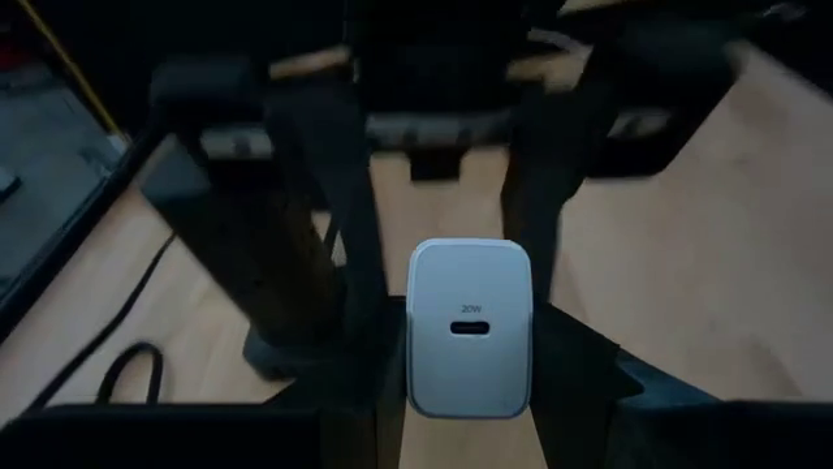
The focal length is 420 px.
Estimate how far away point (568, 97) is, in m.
0.147
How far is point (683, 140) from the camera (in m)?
0.150
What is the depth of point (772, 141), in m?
0.341
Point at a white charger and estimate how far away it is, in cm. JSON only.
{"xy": [470, 275], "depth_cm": 9.3}
